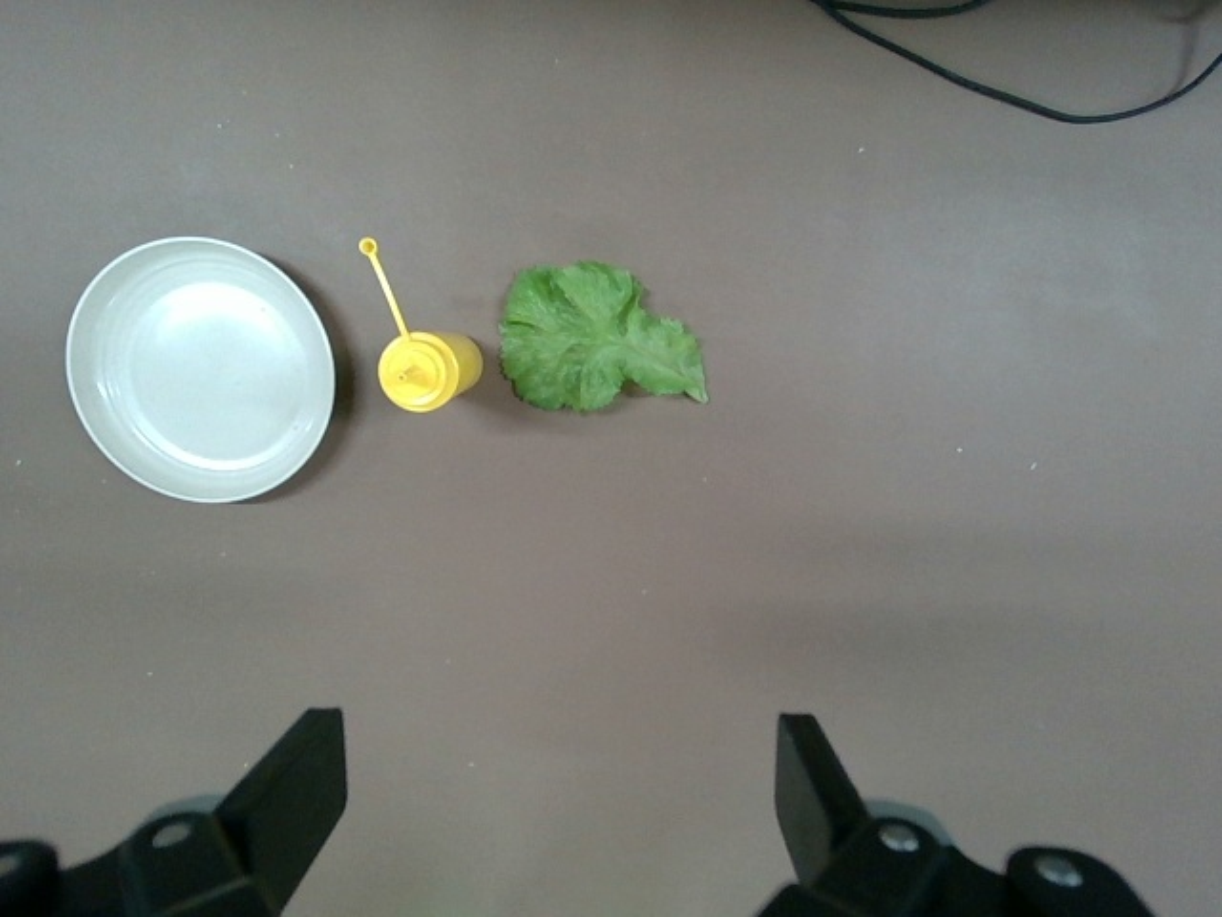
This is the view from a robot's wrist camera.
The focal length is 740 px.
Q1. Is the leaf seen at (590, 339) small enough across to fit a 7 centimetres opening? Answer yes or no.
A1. No.

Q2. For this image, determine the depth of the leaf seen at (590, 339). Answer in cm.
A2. 56.9

